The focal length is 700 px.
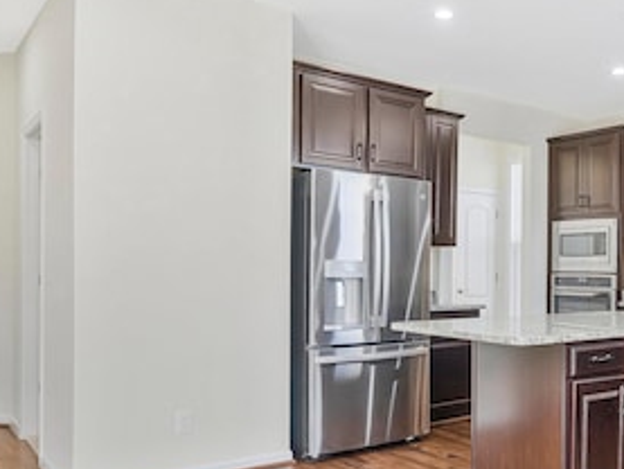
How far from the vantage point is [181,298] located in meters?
4.09

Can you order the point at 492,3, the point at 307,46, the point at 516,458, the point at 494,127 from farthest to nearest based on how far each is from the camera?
the point at 494,127 > the point at 307,46 > the point at 492,3 > the point at 516,458

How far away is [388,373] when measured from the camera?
4649 millimetres

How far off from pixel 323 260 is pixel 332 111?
1012mm

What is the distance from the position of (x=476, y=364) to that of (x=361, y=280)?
4.29 ft

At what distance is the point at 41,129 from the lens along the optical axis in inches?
194

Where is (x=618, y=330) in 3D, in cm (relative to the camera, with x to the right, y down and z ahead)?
(144, 45, 309)

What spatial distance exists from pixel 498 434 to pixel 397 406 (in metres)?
1.43

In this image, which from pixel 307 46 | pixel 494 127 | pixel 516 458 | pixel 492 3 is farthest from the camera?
pixel 494 127

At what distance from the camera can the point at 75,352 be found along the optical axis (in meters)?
3.84

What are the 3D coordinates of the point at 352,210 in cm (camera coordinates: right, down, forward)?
(28, -15, 460)

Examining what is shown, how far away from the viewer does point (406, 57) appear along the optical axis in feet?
17.6

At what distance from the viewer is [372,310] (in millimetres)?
4616

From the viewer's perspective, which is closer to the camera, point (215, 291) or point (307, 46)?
point (215, 291)

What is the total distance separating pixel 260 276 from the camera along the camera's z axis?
4.32 metres

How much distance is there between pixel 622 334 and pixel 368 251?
1958 millimetres

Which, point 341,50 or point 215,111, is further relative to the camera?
point 341,50

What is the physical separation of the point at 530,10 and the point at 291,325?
8.00ft

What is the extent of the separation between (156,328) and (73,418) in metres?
0.59

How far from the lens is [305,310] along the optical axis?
4452 mm

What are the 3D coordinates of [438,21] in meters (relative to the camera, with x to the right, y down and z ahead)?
(0.82, -1.35, 4.52)

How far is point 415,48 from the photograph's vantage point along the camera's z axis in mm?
5128

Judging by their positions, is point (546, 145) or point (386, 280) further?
point (546, 145)
